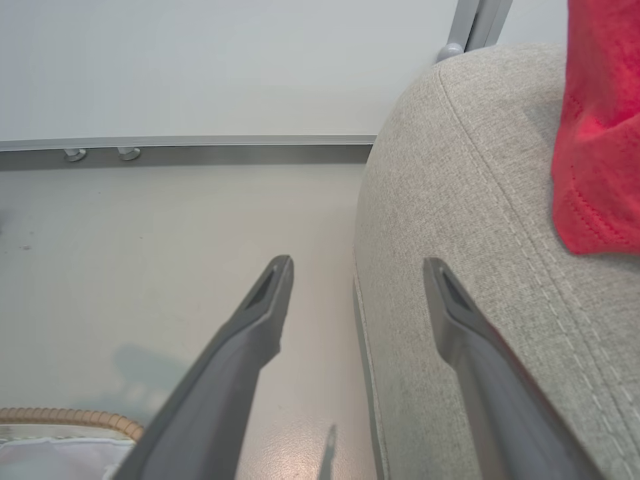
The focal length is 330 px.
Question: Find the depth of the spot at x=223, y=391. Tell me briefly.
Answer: I'd say 6.6 cm.

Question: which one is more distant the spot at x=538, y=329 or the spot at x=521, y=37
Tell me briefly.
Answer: The spot at x=521, y=37 lies farther out.

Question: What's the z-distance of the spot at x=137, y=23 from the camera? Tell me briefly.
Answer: Around 43.3 cm.

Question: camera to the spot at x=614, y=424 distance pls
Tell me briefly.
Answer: Depth: 9.1 cm.

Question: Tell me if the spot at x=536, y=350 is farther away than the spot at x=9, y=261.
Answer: No.

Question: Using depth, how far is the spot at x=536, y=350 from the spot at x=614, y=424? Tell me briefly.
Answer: roughly 3.0 cm

